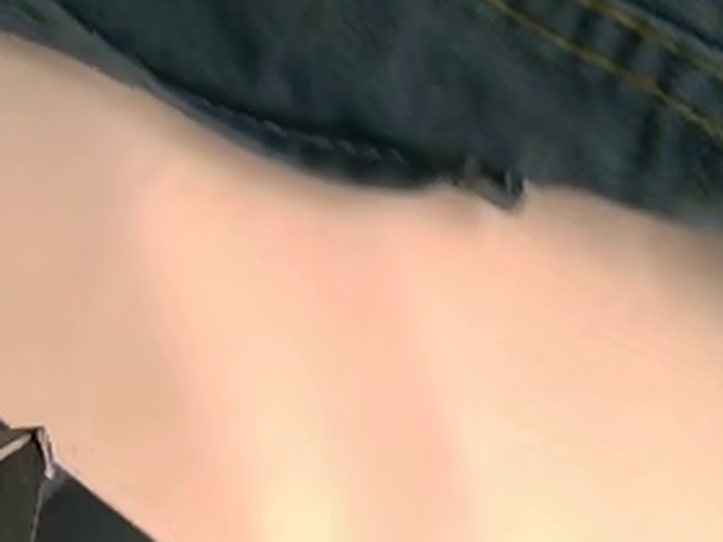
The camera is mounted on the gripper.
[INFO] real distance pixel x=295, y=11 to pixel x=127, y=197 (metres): 0.060
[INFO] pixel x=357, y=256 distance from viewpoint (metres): 0.222
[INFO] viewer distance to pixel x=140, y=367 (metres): 0.223
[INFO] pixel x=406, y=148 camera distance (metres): 0.198
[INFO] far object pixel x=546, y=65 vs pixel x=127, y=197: pixel x=127, y=197
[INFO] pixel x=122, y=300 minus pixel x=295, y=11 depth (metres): 0.034
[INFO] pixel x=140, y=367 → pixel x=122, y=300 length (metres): 0.015
